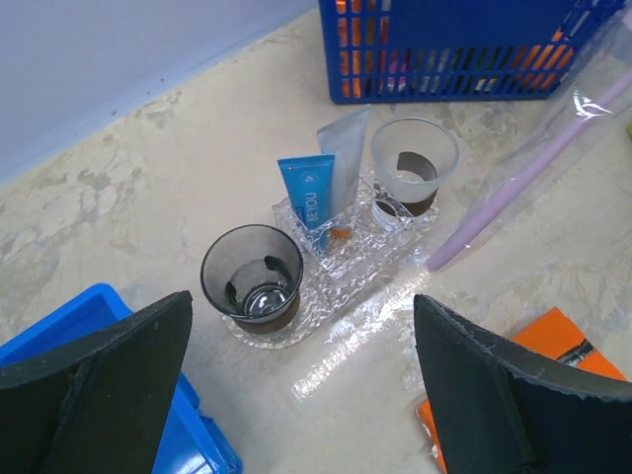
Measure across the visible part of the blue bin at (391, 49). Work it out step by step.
Real size ~ 31.4 cm
Edge pixels: (325, 51), (578, 51)
Size in the image = 578 - 325 = 253 px
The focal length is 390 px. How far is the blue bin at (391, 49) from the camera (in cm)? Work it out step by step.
Distance from the camera = focal length * real size / size in the image = 390 * 31.4 / 253 = 48.4 cm
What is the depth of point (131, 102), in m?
0.568
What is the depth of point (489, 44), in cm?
45.5
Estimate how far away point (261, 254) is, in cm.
35.3
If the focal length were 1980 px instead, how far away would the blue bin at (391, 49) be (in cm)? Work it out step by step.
Distance from the camera = focal length * real size / size in the image = 1980 * 31.4 / 253 = 245.7 cm
